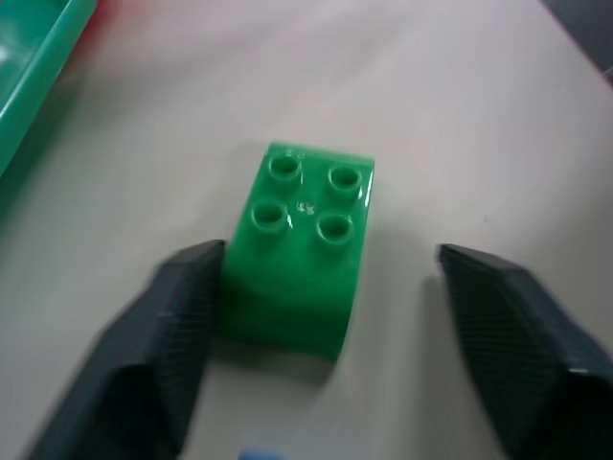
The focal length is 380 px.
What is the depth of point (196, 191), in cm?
12.0
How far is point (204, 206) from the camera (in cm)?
11.6
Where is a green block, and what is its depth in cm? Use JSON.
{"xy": [302, 240], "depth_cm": 8.9}
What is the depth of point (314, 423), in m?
0.084
